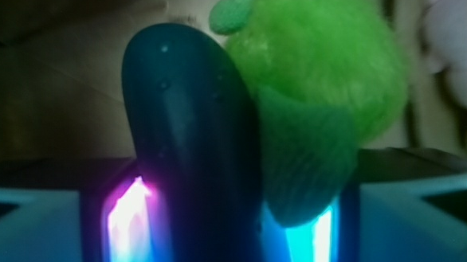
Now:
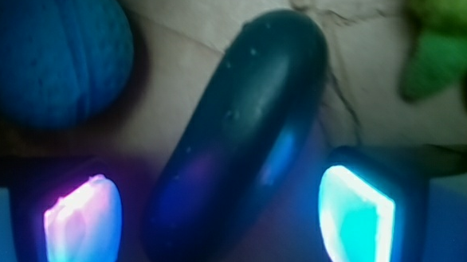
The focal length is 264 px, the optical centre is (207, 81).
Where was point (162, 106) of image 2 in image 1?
[116, 150]
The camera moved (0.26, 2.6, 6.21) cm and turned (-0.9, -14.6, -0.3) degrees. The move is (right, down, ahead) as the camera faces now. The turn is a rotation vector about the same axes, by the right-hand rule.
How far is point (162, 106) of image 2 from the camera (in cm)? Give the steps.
Match in image 1: (116, 150)
Lens distortion: small
Corrected for the turn = (116, 150) rotated by (0.9, 14.6, 0.3) degrees = (186, 142)
Parallax in y = 142 - 106 = 36 px
Pixels from centre = 142 - 81 = 61 px
Depth = (focal length * move down - pixels from centre * move ahead) / parallax = (264 * 2.6 - 61 * 6.21) / 36 = (686.4 - 378.81) / 36 = 307.59 / 36 = 8.5 cm
